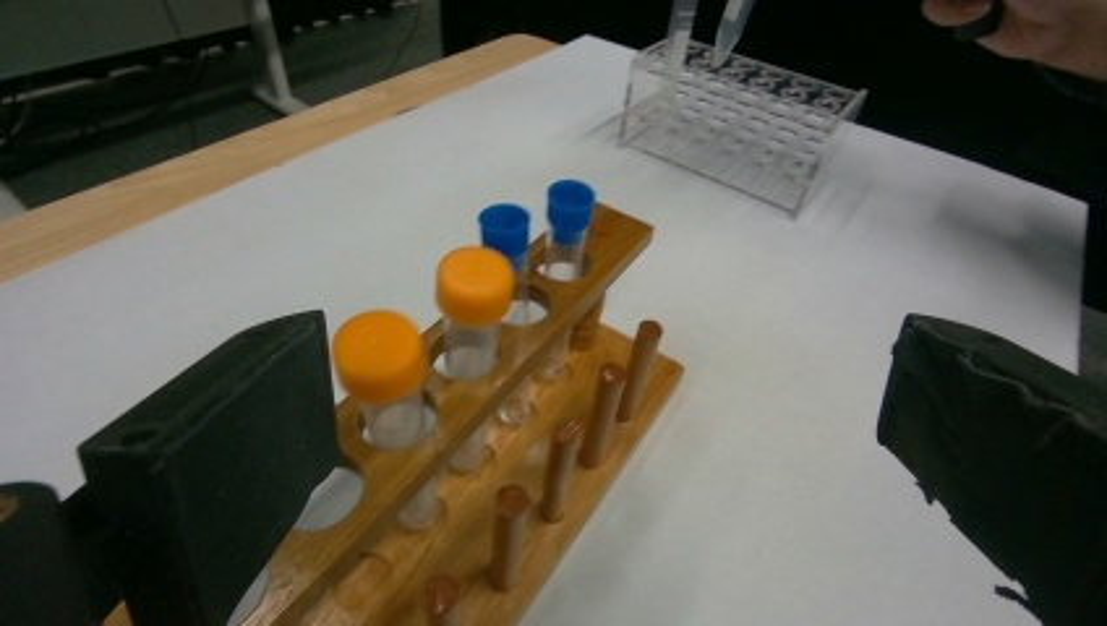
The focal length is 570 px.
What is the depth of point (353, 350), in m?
0.129
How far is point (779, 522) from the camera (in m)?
0.243
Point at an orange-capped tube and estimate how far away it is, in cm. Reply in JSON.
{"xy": [379, 353], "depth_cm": 13.0}
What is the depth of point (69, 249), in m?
0.357
